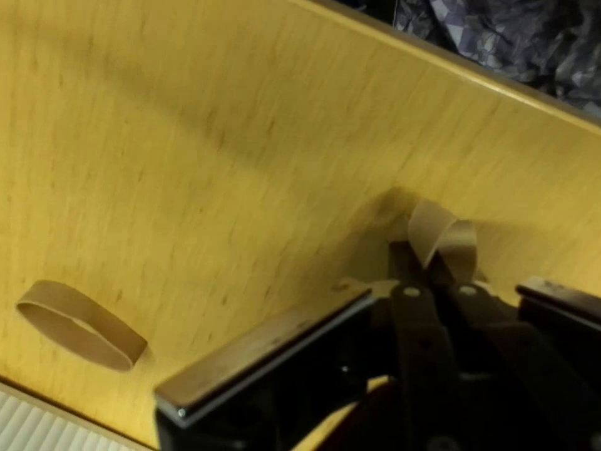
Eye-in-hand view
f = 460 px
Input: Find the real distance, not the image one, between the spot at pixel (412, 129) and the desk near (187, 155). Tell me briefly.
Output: 81 mm or so.
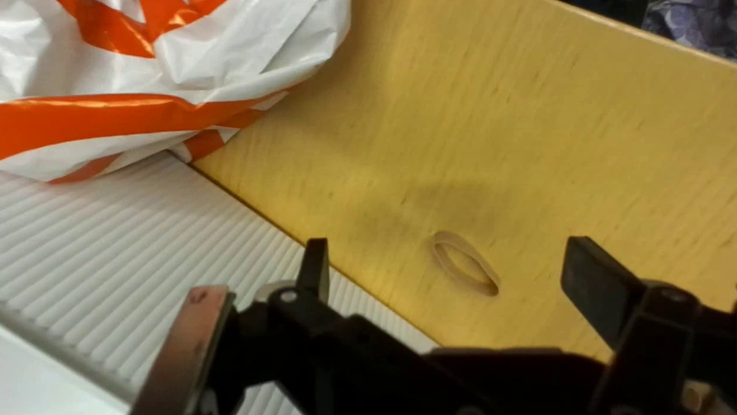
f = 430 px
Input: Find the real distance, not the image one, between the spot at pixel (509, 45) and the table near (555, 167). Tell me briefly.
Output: 75 mm or so.
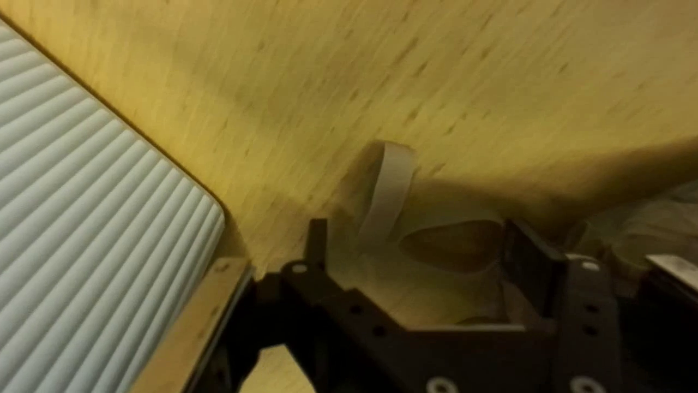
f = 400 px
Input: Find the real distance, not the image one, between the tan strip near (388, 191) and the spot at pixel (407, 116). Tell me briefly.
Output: 35 mm or so.
